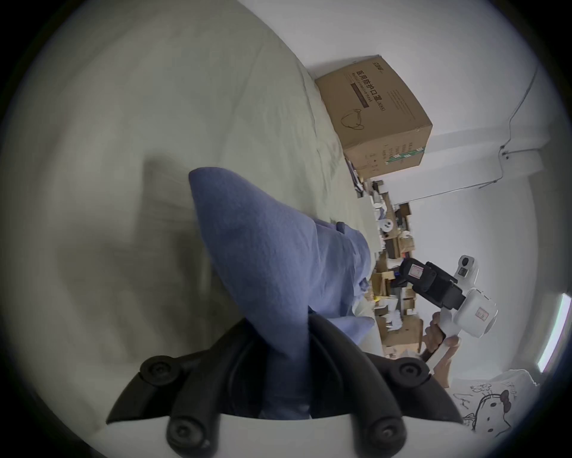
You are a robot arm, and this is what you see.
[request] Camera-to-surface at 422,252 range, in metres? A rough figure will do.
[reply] 2.4
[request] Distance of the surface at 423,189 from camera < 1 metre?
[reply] no
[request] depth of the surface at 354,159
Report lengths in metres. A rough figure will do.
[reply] 0.8
